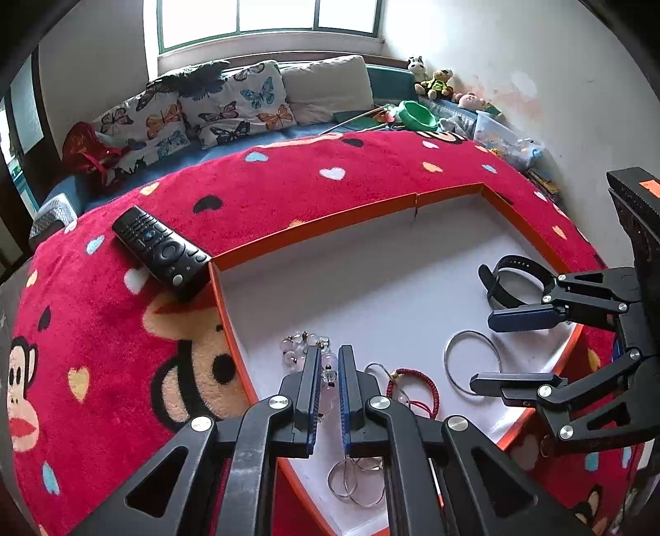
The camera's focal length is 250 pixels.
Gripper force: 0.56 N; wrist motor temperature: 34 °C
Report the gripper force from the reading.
0.56 N

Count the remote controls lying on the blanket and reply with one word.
One

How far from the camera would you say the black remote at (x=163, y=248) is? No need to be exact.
0.18 m

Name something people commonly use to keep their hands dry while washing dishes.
Rubber gloves

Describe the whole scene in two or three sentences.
A robot's black grippers reach over a white-bottomed box with an orange rim that holds bracelets and rings. The box rests on a red blanket with hearts and cartoon faces, with a black remote beside it. Behind it are patterned cushions, small stuffed toys and a window.

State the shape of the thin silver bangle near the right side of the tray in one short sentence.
It is a round, open ring.

